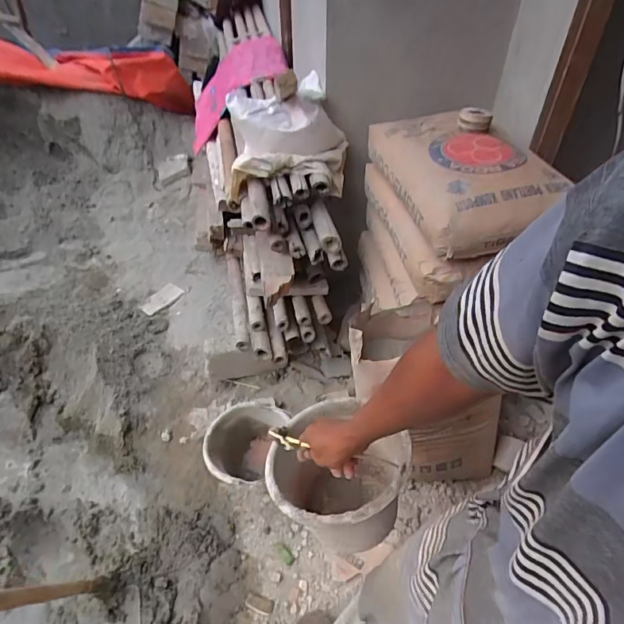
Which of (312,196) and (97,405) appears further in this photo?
(97,405)

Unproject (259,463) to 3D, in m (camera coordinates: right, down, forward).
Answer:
(-0.170, 0.486, 1.451)

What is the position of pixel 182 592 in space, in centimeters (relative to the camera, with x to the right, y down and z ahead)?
(-35.8, 77.9, 125.5)

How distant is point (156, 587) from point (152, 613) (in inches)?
2.41

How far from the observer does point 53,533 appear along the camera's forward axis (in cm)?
139.0

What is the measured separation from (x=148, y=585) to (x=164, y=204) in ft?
6.11

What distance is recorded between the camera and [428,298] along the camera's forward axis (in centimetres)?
109.7

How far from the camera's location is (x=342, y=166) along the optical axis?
4.771 ft

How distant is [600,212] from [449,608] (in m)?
0.41

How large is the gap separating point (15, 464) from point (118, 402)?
379mm

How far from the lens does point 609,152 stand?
4.721 ft

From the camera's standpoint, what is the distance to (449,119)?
1236 mm

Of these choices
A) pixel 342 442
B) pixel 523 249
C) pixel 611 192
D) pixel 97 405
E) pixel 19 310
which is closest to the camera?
pixel 611 192

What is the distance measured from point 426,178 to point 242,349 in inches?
29.64

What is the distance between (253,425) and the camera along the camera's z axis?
143.3 cm

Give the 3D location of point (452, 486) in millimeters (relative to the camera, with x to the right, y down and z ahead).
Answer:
(411, 511, 1324)

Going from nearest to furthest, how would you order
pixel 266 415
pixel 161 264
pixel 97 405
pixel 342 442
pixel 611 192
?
pixel 611 192
pixel 342 442
pixel 266 415
pixel 97 405
pixel 161 264

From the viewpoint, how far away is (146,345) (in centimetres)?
183.4

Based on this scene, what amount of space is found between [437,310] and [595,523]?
904 millimetres

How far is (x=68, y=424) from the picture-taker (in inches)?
63.32

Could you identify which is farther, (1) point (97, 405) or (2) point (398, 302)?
(1) point (97, 405)

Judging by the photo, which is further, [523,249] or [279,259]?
[279,259]

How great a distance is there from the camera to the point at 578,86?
1.27m
